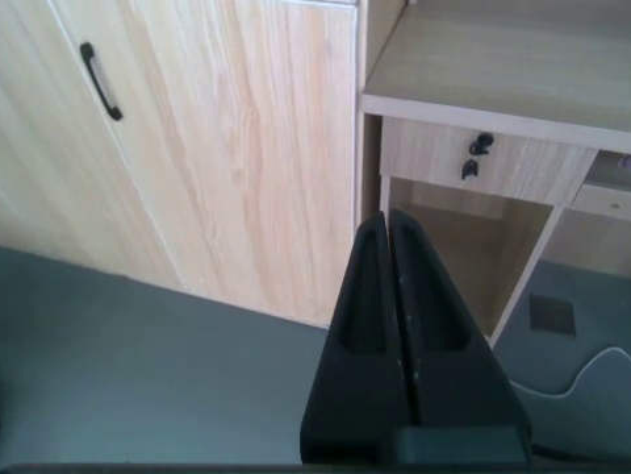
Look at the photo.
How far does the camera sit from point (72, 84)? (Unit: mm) Roughly 660 mm
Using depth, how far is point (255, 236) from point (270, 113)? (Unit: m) Roughly 0.274 m
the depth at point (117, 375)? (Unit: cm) Roughly 96.5 cm
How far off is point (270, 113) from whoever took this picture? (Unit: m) Roughly 0.604 m
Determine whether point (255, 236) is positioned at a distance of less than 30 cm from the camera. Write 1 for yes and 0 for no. 0
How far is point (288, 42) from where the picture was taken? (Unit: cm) Roughly 52.4 cm
